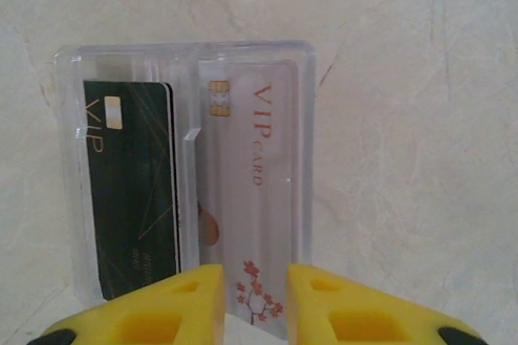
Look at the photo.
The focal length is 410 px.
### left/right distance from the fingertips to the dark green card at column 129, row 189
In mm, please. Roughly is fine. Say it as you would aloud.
forty-one millimetres to the left

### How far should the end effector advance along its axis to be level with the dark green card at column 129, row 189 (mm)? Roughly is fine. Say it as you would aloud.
forty-six millimetres

